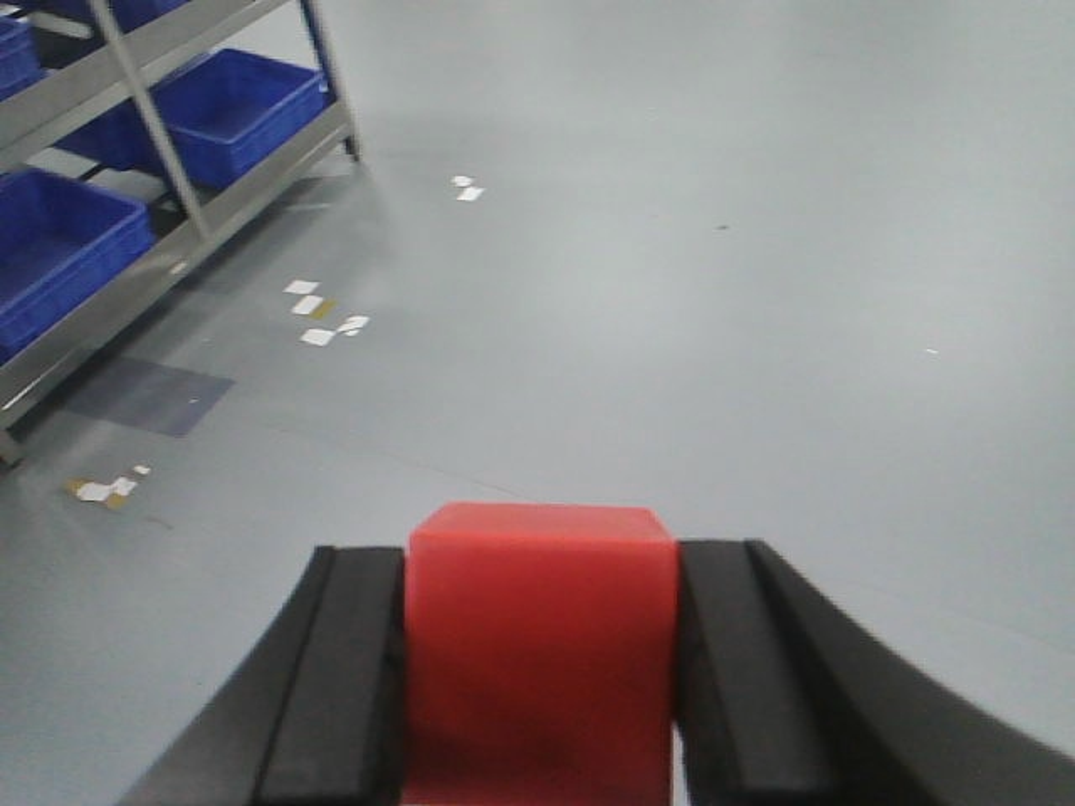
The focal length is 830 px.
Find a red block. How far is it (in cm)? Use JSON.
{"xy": [543, 605], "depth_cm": 10.7}
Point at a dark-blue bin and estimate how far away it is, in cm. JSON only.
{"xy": [73, 234], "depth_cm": 187.0}
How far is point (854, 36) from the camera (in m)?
2.38
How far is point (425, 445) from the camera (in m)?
1.49
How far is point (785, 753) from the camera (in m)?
0.09
